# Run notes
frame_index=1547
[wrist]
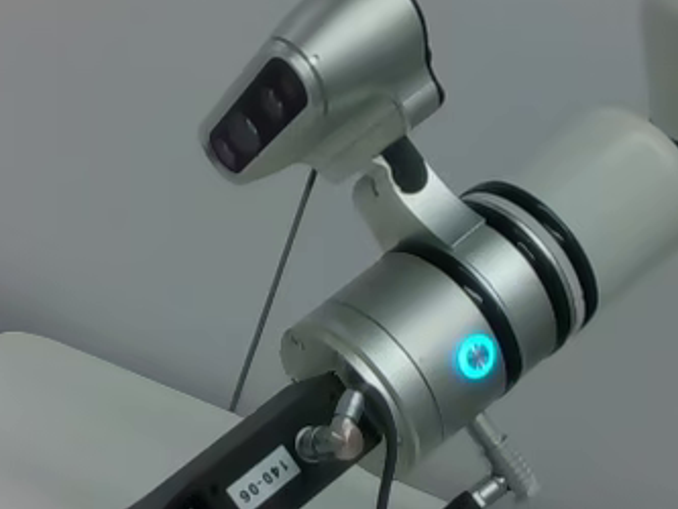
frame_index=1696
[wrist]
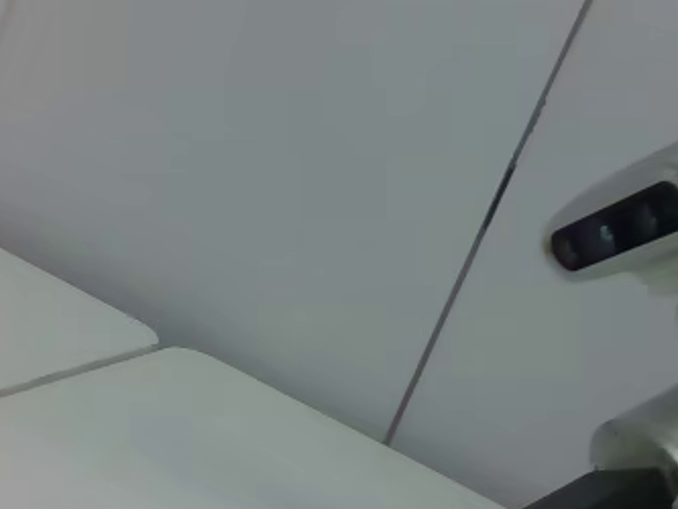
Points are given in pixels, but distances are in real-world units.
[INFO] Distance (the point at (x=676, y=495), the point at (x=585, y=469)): 39.5 centimeters
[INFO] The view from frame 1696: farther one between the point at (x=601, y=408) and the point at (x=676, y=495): The point at (x=601, y=408)
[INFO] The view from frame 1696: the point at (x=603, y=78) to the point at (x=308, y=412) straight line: 28.4 centimeters
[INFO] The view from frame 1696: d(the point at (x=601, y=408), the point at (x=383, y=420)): 14.4 centimeters
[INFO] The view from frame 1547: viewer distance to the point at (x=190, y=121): 82.8 centimeters
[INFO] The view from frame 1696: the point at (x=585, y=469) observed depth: 82.1 centimeters
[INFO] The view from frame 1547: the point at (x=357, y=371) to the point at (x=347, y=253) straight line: 43.2 centimeters
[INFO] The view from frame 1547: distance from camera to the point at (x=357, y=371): 39.5 centimeters
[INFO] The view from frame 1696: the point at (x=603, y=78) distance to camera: 80.1 centimeters
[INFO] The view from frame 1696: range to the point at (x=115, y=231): 88.6 centimeters
